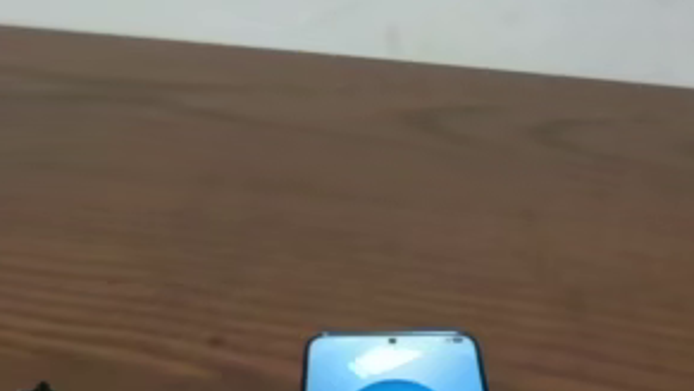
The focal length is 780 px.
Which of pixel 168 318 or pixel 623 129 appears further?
pixel 623 129

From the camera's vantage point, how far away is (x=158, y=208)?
43.6 cm

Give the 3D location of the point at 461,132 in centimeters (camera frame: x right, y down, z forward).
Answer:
(7.8, -4.3, 51.9)

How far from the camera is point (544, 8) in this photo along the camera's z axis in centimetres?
57.7

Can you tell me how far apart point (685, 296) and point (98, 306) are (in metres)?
0.283

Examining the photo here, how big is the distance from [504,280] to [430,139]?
148 millimetres

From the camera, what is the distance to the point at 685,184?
46.8cm

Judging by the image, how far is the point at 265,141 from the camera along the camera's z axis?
50.0cm

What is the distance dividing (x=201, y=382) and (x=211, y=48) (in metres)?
0.358

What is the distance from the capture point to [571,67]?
0.598m

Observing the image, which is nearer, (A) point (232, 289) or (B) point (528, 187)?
(A) point (232, 289)

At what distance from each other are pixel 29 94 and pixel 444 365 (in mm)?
372

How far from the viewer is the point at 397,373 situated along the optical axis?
1.053 ft

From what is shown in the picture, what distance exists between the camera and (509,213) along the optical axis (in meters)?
0.437

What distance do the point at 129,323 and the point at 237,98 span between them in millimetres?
232

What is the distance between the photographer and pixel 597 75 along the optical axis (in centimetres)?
59.8

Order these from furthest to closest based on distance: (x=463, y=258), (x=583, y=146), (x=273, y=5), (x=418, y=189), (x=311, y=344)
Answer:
1. (x=273, y=5)
2. (x=583, y=146)
3. (x=418, y=189)
4. (x=463, y=258)
5. (x=311, y=344)

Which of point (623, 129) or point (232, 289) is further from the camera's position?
point (623, 129)

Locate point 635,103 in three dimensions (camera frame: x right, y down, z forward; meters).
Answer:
(0.217, -0.069, 0.563)

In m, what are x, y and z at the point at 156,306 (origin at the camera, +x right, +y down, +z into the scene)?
(-0.087, 0.051, 0.369)

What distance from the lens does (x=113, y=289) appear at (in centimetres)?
37.9

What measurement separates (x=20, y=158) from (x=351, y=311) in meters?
0.237

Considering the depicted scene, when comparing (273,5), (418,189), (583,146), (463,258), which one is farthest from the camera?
(273,5)
